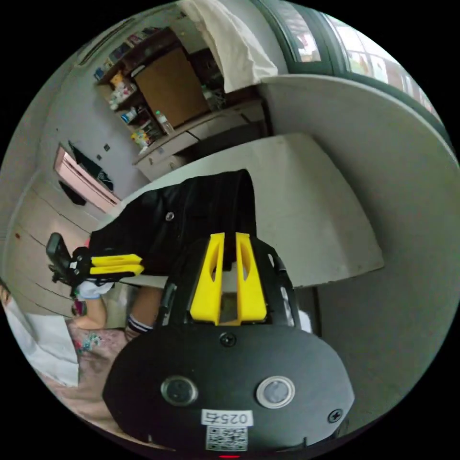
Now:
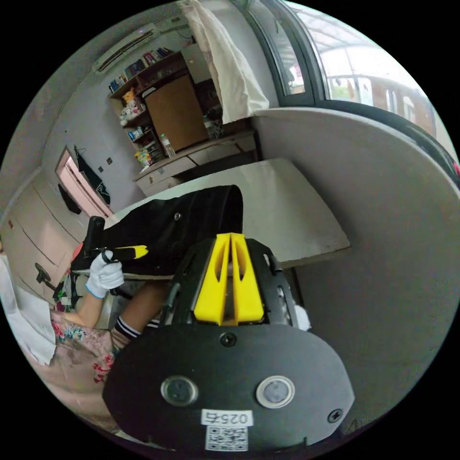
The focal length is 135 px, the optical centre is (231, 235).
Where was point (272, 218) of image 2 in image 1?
[296, 218]
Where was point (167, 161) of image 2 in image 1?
[166, 139]
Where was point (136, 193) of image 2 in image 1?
[137, 177]
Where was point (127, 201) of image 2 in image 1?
[130, 185]
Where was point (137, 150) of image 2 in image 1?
[133, 132]
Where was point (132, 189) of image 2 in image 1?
[133, 172]
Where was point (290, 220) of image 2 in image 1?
[318, 223]
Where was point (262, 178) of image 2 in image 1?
[277, 157]
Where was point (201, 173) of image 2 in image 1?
[205, 149]
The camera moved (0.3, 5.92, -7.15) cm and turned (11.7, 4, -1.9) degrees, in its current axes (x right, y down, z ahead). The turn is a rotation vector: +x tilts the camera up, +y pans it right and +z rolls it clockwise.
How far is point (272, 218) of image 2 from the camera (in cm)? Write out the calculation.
Same point in image 1: (296, 218)
Lens distortion: small
Without the rotation = (296, 218) rotated by (-11.7, -4, 1.9) degrees = (285, 248)
Disparity in y = 248 − 218 = 30 px
Pixels from centre = 248 − 235 = 13 px
Depth = (focal length × move down − pixels from centre × move ahead) / disparity = (135 × 5.92 − 13 × (-7.15)) / 30 = (799.2 − (-92.95)) / 30 = 892.15 / 30 = 29.7 cm
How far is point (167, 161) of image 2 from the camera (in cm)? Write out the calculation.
Same point in image 1: (166, 139)
Lens distortion: too large to triangulate
Estimated depth ≈ 115.2 cm
